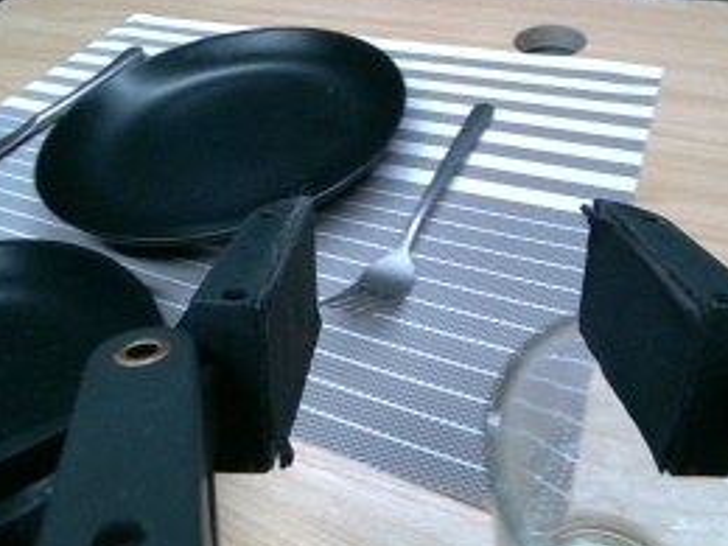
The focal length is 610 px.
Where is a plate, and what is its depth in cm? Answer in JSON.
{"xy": [245, 121], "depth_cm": 37.7}
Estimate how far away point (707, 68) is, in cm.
38.0
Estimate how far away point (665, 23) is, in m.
0.427
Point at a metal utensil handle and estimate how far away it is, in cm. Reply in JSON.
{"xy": [480, 119], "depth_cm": 35.8}
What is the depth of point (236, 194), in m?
0.326
